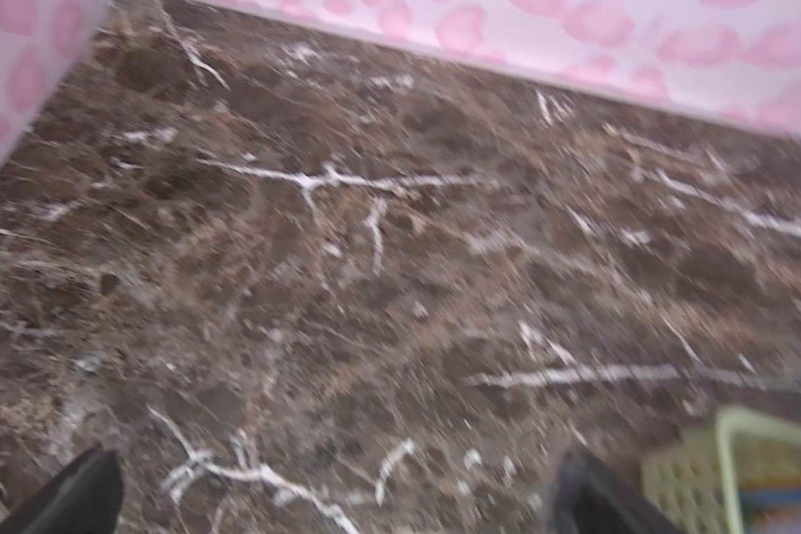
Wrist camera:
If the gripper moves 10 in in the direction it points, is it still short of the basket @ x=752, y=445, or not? no
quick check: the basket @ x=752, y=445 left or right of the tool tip right
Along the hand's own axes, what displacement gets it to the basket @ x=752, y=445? 9.4 in to the right, 5.7 in down, 4.6 in forward
